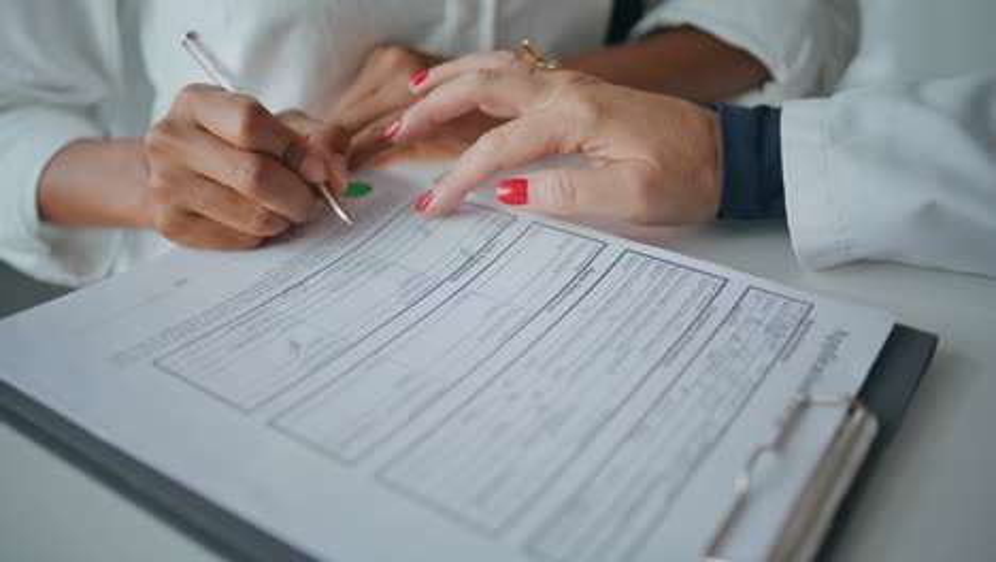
Query: What does the silver pen seen at (230, 86) measure lengthwise?
Result: 0.134 m
Query: What depth would a depth sensor at the camera report for the silver pen seen at (230, 86)?
Result: 0.453 m
Query: I need the actual distance from the navy blue cuff seen at (752, 162) to the silver pen seen at (230, 86), not the on-screen one.
Result: 0.280 m
